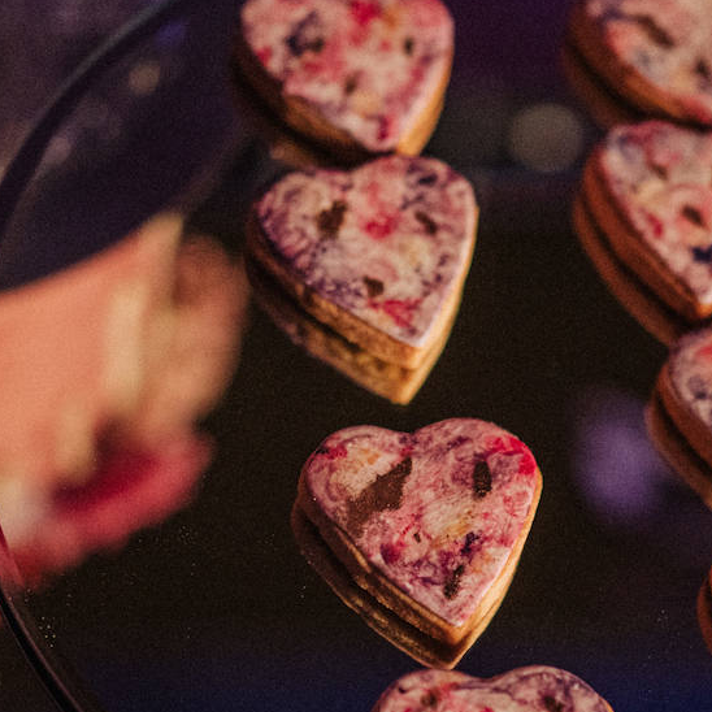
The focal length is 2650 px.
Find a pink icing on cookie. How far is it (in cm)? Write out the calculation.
Pixel: (430, 506)
Edge pixels: (307, 461), (521, 539)
Span in pixels = √((521 − 307)² + (539 − 461)²) = 228 px
Physical span ≈ 4.5 cm
Distance = focal length × physical span ÷ span in pixels = 2650 × 4.5 ÷ 228 = 52.3 cm
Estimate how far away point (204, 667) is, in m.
0.52
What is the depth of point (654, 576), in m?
0.54
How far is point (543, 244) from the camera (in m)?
0.57
